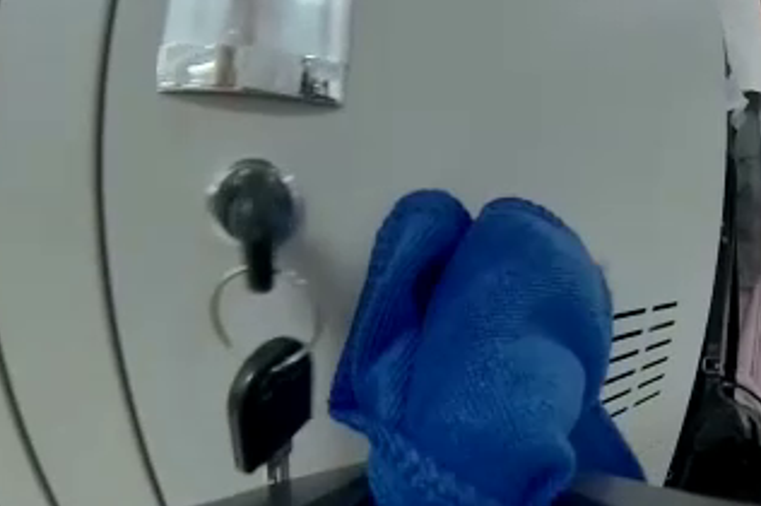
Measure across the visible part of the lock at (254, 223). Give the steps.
Physical span ≈ 1.7 cm
Edges: (229, 238), (297, 200)
Span in the image = sqrt((297 - 229)^2 + (238 - 200)^2) = 78 px
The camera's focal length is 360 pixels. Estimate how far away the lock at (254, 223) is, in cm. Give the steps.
Depth = focal length * physical span / span in the image = 360 * 1.7 / 78 = 7.8 cm
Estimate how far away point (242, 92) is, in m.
0.07
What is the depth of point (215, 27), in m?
0.07
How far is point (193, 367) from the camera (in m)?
0.08
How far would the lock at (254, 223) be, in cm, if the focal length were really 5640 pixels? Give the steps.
Depth = focal length * physical span / span in the image = 5640 * 1.7 / 78 = 122.9 cm
